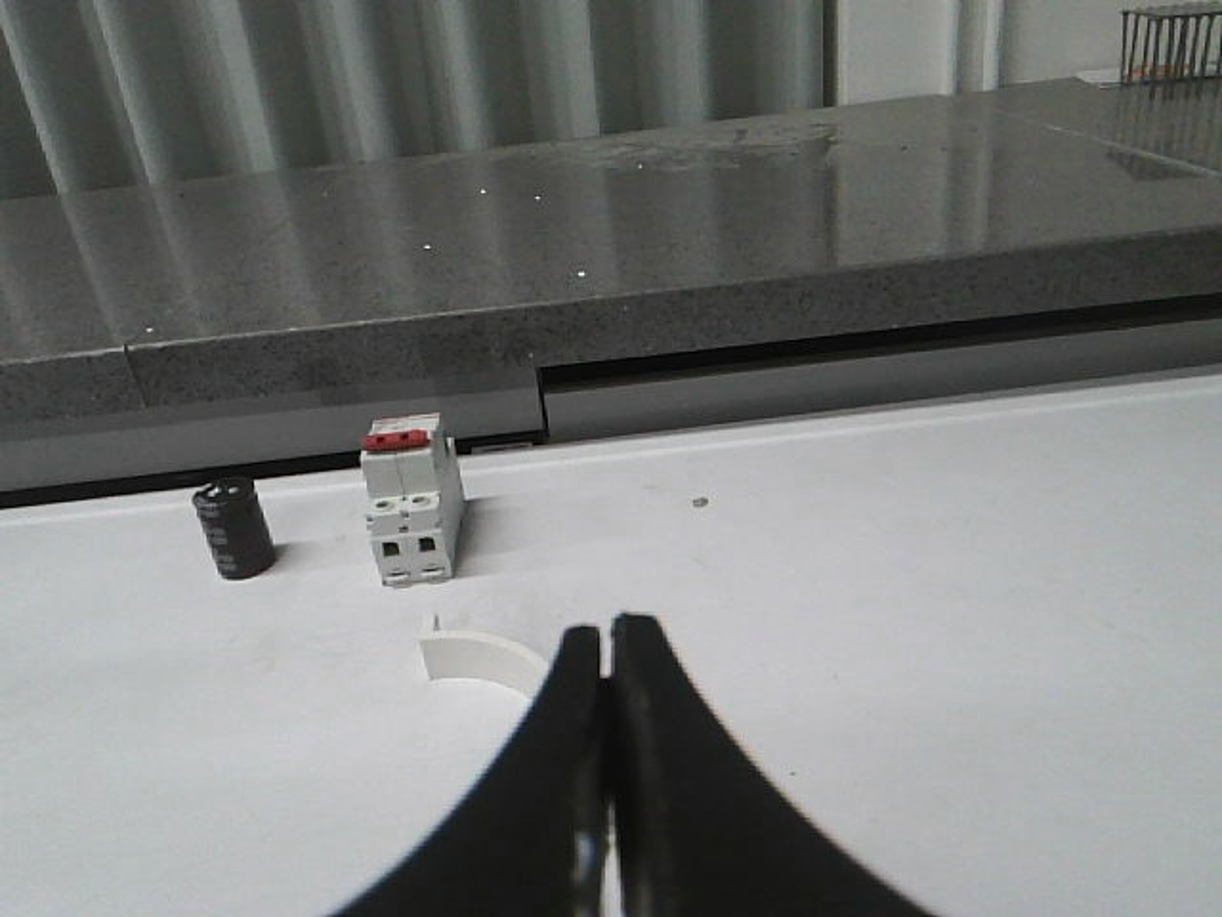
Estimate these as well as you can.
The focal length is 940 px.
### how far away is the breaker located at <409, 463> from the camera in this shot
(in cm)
45.6 centimeters, roughly.

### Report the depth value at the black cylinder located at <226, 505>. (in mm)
I'd say 474 millimeters.

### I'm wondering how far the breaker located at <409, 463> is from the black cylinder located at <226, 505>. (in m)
Looks like 0.099 meters.

